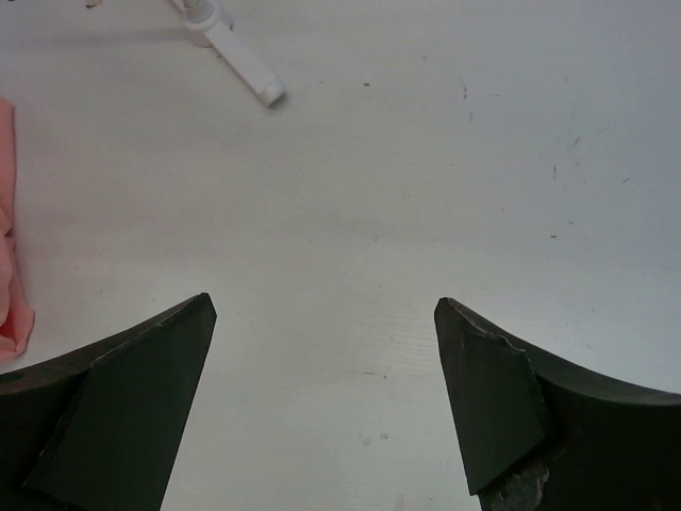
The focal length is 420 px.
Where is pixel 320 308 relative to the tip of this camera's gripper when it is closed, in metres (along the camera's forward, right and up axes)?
(0.248, -0.013, -0.027)

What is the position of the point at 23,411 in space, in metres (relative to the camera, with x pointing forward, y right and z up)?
(0.061, -0.047, -0.022)

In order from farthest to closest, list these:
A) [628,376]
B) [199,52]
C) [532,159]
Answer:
[199,52] > [532,159] > [628,376]

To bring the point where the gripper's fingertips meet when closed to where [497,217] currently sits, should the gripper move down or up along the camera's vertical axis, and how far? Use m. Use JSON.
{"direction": "up", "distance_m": 0.059}

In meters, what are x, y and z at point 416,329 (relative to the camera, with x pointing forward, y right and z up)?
(0.375, 0.068, -0.061)

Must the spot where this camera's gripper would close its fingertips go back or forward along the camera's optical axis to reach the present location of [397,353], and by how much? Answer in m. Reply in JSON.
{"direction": "forward", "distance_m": 0.221}

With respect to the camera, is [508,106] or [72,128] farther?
[72,128]

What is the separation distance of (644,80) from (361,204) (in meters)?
0.319

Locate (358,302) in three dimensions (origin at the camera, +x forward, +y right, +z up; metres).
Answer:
(0.393, 0.016, -0.038)

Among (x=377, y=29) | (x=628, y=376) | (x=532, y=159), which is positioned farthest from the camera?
(x=377, y=29)

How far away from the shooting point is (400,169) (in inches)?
17.15

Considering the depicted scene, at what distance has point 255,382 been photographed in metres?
0.382

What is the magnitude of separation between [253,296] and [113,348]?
321 millimetres

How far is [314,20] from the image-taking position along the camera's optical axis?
1.756 feet

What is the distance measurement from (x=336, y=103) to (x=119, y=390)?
448mm

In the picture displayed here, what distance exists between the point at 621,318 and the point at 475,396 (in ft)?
1.025

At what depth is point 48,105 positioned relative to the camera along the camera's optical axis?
565mm

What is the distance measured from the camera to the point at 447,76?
46.8 centimetres

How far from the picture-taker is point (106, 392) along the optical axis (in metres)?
0.083

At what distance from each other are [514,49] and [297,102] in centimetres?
25.4

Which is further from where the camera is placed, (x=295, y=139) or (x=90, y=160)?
(x=90, y=160)

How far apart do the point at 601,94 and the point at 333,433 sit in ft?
1.411

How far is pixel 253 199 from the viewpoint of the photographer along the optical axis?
1.488 feet

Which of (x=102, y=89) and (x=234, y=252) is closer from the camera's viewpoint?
(x=234, y=252)

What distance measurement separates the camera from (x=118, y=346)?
0.095m

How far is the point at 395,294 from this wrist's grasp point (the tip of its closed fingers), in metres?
0.247

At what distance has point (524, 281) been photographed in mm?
373
